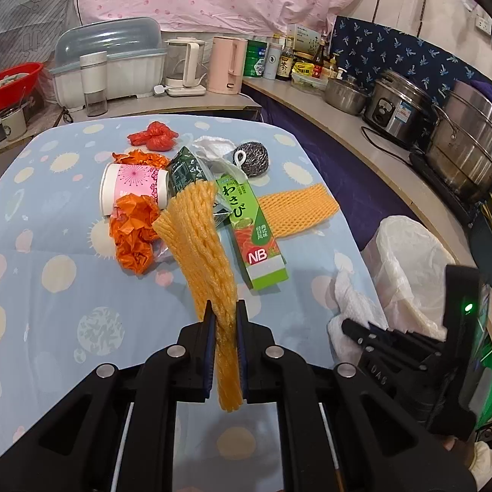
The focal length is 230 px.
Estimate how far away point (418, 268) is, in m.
0.386
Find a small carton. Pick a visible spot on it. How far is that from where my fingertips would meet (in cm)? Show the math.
Where the fingertips would meet: at (225, 306), depth ≈ 13.1 cm
Small carton: at (259, 250), depth ≈ 24.1 cm
Ahead = object depth − fingertip depth = 24.1 − 13.1 = 11.0 cm
Right of the fingertips ≈ 3.5 cm
Down from the fingertips ≈ -3.0 cm
Distance = √(ahead² + right² + down²) = √(11.0² + 3.5² + (-3.0)²) = 11.9 cm
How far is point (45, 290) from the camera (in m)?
0.203
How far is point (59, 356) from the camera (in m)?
0.166
